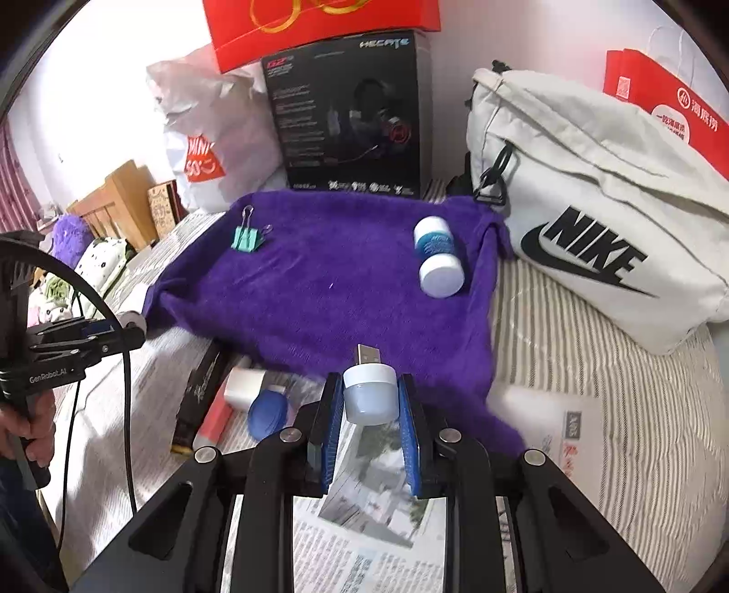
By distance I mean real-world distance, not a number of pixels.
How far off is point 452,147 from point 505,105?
191 mm

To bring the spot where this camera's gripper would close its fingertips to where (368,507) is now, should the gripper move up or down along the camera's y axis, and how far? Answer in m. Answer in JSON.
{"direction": "down", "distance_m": 0.082}

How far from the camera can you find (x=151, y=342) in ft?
0.793

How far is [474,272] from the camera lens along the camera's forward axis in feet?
0.762

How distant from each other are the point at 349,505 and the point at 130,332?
0.204 meters

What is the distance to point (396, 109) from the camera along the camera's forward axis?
0.266m

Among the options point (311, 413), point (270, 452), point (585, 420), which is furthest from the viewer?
point (585, 420)

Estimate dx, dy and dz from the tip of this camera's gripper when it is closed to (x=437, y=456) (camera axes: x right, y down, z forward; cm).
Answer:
(1.8, 0.6, -5.7)

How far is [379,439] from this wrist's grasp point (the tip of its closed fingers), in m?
0.061

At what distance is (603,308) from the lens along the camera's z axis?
0.651ft

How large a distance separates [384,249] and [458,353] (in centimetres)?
14.7

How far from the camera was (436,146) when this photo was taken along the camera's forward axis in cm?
36.8

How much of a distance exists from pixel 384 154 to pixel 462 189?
11.7 centimetres

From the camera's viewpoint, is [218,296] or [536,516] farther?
[218,296]

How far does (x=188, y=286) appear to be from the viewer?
278mm

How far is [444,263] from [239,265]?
22.9 centimetres

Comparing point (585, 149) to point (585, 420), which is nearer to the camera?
point (585, 420)

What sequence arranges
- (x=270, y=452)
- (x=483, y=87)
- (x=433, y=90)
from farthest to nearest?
1. (x=433, y=90)
2. (x=483, y=87)
3. (x=270, y=452)

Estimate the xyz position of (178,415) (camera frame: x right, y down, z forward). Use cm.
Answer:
(-14.6, 7.8, 16.6)

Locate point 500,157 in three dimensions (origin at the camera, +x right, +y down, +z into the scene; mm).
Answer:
(116, -139, 205)

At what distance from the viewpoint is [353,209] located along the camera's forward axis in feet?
1.031

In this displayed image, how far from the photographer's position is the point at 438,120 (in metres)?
0.335

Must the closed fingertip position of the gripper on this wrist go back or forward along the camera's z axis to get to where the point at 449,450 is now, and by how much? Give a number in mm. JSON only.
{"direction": "back", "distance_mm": 59}

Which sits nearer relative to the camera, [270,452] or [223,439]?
[270,452]

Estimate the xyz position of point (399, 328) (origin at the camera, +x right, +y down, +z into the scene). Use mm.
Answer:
(22, 13, 220)

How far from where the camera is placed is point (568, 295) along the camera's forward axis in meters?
0.232

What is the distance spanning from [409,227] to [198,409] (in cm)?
27.0
